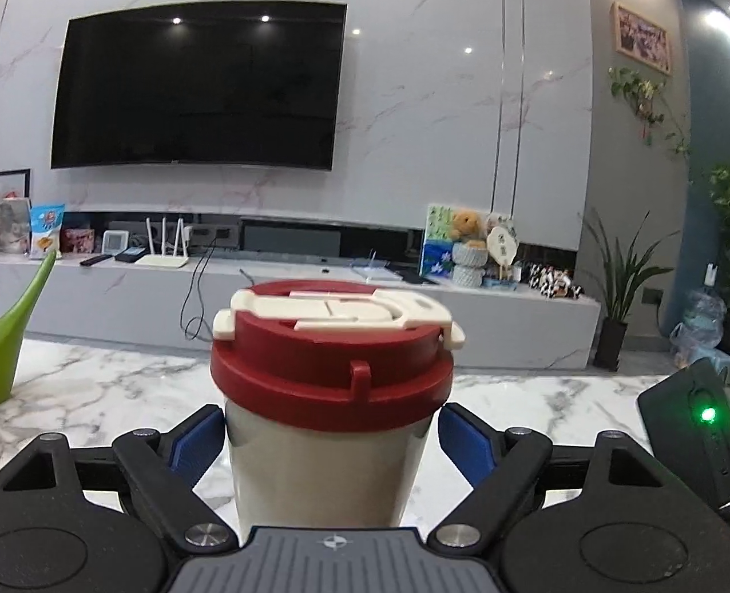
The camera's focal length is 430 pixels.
Question: Please tell me the depth of the cream cup at pixel (326, 469) as seen from the camera.
Answer: The range from the camera to the cream cup at pixel (326, 469) is 0.3 ft.

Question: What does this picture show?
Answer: It shows a black gripper around a red-lidded cup in a living room with a wall-mounted TV.

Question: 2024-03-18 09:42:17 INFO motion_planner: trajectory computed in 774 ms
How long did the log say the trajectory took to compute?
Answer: 774 ms

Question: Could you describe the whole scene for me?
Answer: A black gripper with blue pads is positioned around a cream cup with a red lid on a marble-patterned surface. Behind it is a living room with a large TV mounted on a pale marble wall, above a long ledge holding a router, a snack bag and some small decorations. Green plants and a framed picture are on the right side of the room.

